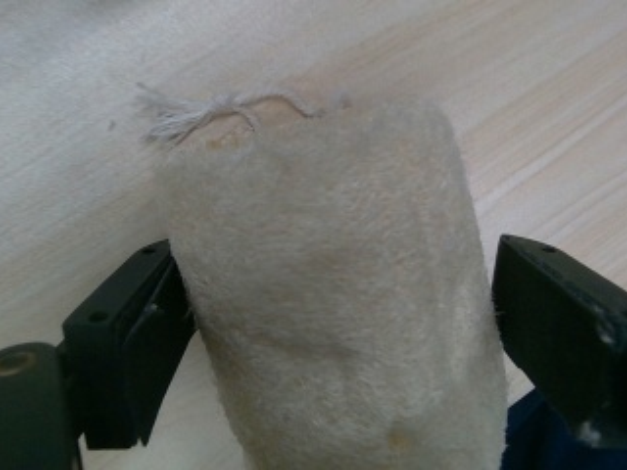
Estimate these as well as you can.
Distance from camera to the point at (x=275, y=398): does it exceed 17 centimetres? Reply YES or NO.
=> NO
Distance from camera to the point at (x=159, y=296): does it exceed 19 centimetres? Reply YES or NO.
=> NO
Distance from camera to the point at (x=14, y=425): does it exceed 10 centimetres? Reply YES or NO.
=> NO
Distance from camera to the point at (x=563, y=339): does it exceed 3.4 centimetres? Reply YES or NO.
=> YES
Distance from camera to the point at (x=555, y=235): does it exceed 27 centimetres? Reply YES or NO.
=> NO
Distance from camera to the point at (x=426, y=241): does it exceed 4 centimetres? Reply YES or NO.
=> YES
